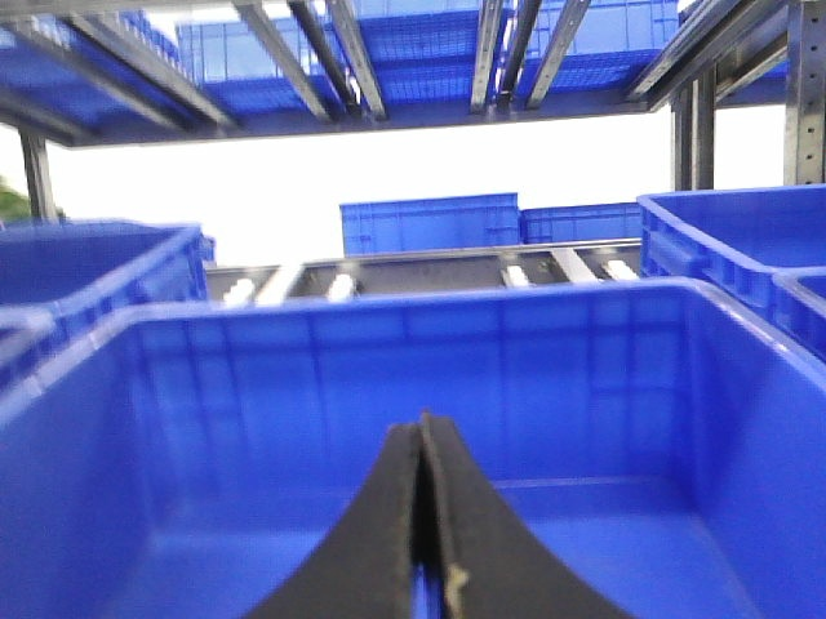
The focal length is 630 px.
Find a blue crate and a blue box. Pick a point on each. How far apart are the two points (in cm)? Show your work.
Blue crate: at (469, 219), depth: about 153.1 cm
Blue box: at (595, 222), depth: about 185.8 cm
Difference across the image: about 40.0 cm
Depth difference = 185.8 - 153.1 = 32.7 cm
Straight-line distance = sqrt(difference across the image^2 + depth difference^2) = sqrt(40.0^2 + 32.7^2) = 51.7 cm
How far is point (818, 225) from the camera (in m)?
0.766
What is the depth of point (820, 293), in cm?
44.7
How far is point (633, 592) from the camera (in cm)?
39.9
